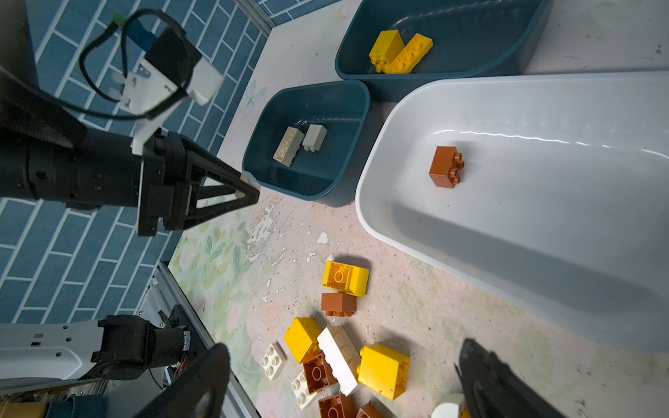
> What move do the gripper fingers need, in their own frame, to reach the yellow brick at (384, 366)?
Should be 4.4cm to the right, 13.0cm down and 7.9cm forward.
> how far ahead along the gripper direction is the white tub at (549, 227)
The white tub is 11.9cm ahead.
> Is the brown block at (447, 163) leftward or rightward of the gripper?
Going by the photo, right.
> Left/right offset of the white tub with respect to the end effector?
Roughly 18.6cm to the right.
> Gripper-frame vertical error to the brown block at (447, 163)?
It's 2.6cm up.
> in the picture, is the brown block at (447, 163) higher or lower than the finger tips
The brown block at (447, 163) is higher in the picture.
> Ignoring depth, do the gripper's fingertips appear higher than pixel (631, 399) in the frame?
Yes.
